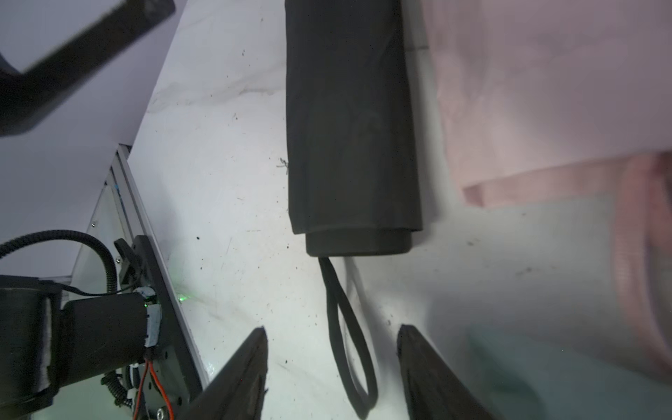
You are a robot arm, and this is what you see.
So how much further back is the point at column 251, row 100 than the black sleeve near column 350, row 120, then (centimetres)? 9.5
Is the point at column 416, row 224 less than 15 centimetres from the camera? Yes.
If you measured straight from the point at column 332, row 175 to the black sleeve near column 350, row 120 with a ruler, what would you get (centimetres)? 2.5
What's the distance to the point at column 536, row 245 from the camera position (centimetres)? 9.0
What distance is the point at column 332, row 175 from the camera at (centimetres)? 11.1
Find the depth of the point at column 396, row 185. Measure in centimetres. 10.0
Could you estimate how far the point at column 385, row 159 is from the camera (centimetres)? 10.1
What is the depth value of the point at column 371, row 138 (centimetres)? 10.4
